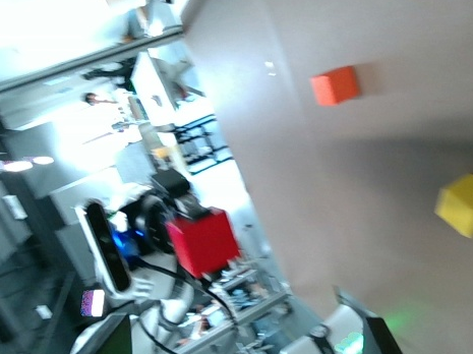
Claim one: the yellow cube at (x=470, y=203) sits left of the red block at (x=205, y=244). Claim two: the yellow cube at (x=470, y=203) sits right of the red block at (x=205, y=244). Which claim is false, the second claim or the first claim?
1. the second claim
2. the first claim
2
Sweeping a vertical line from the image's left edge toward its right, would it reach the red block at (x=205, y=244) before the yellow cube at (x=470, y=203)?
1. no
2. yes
2
